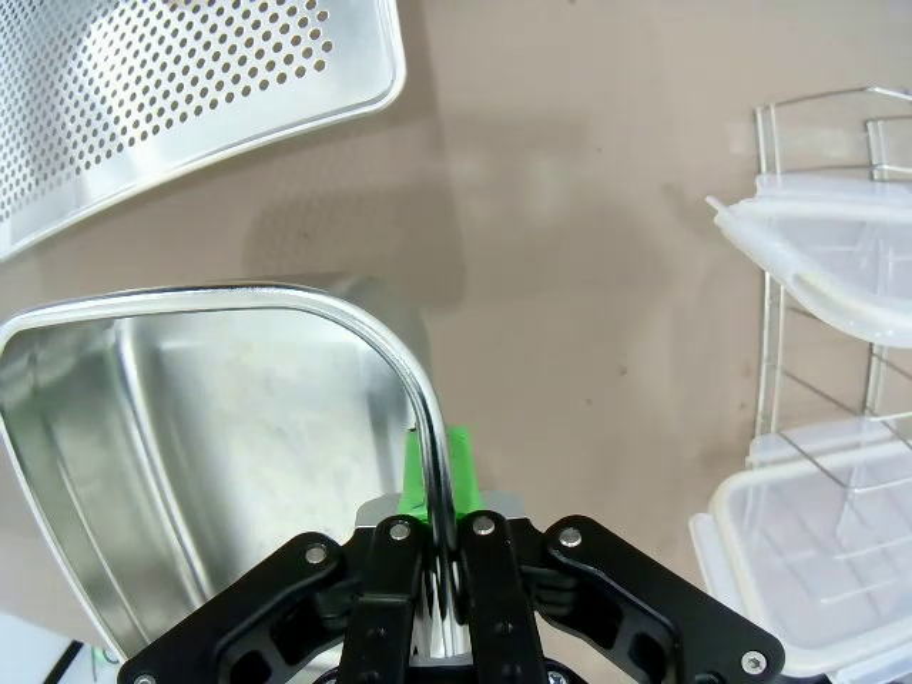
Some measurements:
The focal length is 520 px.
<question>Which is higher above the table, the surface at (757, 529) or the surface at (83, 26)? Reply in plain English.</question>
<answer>The one that's higher is the surface at (757, 529).</answer>
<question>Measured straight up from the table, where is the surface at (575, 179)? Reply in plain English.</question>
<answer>Measured up from the table, the surface at (575, 179) is at 0.0 cm.</answer>
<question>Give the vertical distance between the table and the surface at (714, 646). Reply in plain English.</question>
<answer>Relative to the table, the height of the surface at (714, 646) is 22.4 cm.</answer>
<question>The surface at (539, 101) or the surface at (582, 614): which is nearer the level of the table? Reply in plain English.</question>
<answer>Of the surface at (539, 101) and the surface at (582, 614), the surface at (539, 101) is lower.</answer>
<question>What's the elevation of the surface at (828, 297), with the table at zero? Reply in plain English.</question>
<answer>The surface at (828, 297) is 13.2 cm above the table.</answer>
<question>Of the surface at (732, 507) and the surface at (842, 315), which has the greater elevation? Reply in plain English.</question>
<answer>Of the surface at (732, 507) and the surface at (842, 315), the surface at (842, 315) is higher.</answer>
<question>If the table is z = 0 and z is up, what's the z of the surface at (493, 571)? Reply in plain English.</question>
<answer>Measured up from the table, the surface at (493, 571) is at 20.5 cm.</answer>
